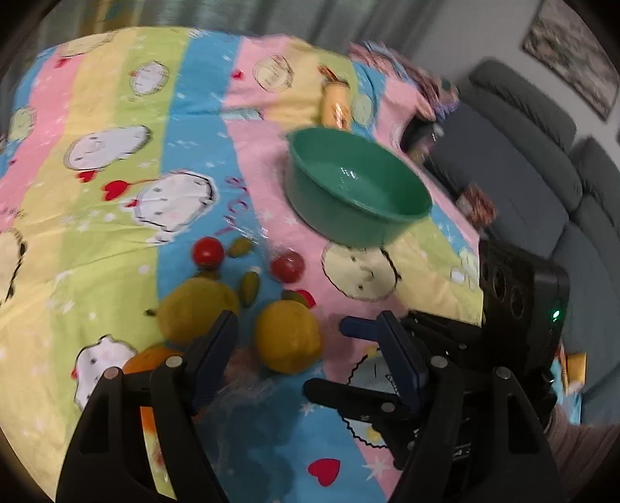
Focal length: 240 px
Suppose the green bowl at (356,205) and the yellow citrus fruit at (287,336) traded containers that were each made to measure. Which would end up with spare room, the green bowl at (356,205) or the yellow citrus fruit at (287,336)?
the yellow citrus fruit
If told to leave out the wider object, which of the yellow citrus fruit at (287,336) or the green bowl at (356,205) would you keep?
the yellow citrus fruit
